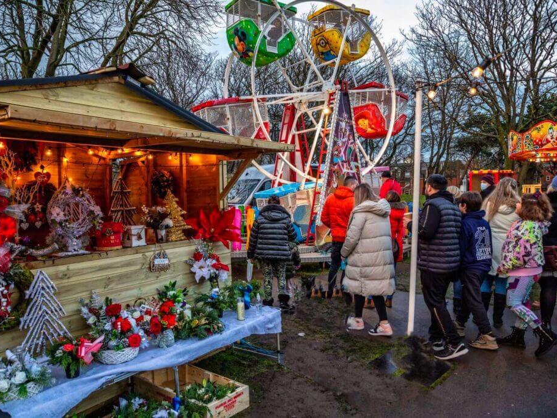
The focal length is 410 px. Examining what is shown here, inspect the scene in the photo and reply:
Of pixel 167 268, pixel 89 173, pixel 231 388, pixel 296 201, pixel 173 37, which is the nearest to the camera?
pixel 231 388

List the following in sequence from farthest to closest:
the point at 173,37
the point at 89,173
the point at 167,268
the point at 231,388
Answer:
1. the point at 173,37
2. the point at 89,173
3. the point at 167,268
4. the point at 231,388

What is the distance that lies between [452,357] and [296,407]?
2.02 meters

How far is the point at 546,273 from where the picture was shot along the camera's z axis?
4.97 meters

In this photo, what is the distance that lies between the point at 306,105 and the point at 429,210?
9459 mm

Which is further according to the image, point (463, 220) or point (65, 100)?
point (463, 220)

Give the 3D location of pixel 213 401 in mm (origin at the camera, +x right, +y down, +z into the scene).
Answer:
(-564, 1655, 3519)

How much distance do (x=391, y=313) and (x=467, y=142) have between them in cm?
2146

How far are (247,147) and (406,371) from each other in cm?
308

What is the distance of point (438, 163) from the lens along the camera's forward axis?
27.4 meters

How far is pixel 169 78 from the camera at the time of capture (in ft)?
71.1

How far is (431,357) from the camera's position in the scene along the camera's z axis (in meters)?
4.74

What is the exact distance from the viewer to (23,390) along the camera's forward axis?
8.94 ft

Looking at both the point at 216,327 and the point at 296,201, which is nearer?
the point at 216,327

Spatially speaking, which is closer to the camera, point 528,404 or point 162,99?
point 528,404

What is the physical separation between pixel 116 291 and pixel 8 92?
204 centimetres

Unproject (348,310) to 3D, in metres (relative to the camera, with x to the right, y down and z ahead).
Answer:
(1.11, 1.61, 6.47)

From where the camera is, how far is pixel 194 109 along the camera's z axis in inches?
499

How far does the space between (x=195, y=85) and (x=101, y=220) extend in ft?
69.3

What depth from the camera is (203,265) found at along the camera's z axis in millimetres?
4747

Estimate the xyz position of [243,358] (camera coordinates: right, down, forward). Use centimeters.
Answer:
(-42, 178, 486)

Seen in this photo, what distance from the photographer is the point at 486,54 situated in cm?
1680

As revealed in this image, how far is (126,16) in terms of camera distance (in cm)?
1286
